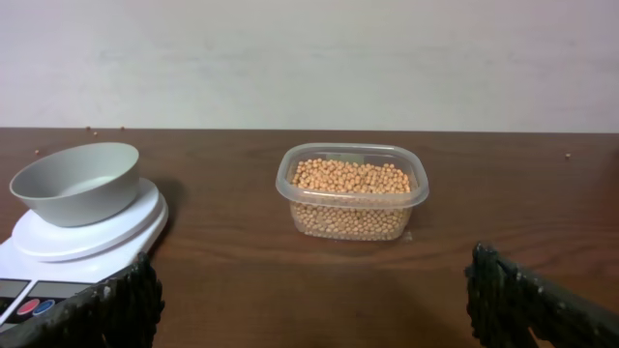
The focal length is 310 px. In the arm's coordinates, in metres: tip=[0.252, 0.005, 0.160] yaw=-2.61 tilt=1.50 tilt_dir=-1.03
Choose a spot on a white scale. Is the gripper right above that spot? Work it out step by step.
White scale: at (52, 255)
Where the gripper would land: below the image
Offset right in the image ≈ -0.245 m
Offset up in the image ≈ 0.152 m
Image right, in the arm's axes = (cos(yaw), sin(yaw)) = (cos(-2.61), sin(-2.61)) = (-0.862, -0.507)
Image up, in the arm's axes = (-sin(yaw), cos(yaw)) = (0.507, -0.862)
Move = offset right × image right + offset up × image up = -0.245 × (-0.862, -0.507) + 0.152 × (0.507, -0.862) = (0.288, -0.007) m
Goal = tip + move = (0.252, 0.005) + (0.288, -0.007) = (0.540, -0.002) m
Distance to move = √(0.288² + (-0.007)²) = 0.288 m
Lined up (within 0.02 m)? 0.288 ≥ 0.02, so no
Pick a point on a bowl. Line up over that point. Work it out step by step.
Bowl: at (98, 175)
Where the gripper would land: below the image
Offset right in the image ≈ -0.268 m
Offset up in the image ≈ 0.272 m
Image right, in the arm's axes = (cos(yaw), sin(yaw)) = (cos(-2.61), sin(-2.61)) = (-0.862, -0.507)
Image up, in the arm's axes = (-sin(yaw), cos(yaw)) = (0.507, -0.862)
Move = offset right × image right + offset up × image up = -0.268 × (-0.862, -0.507) + 0.272 × (0.507, -0.862) = (0.369, -0.099) m
Goal = tip + move = (0.252, 0.005) + (0.369, -0.099) = (0.621, -0.094) m
Distance to move = √(0.369² + (-0.099)²) = 0.382 m
Lined up to begin with (within 0.02 m)? 0.382 ≥ 0.02, so no
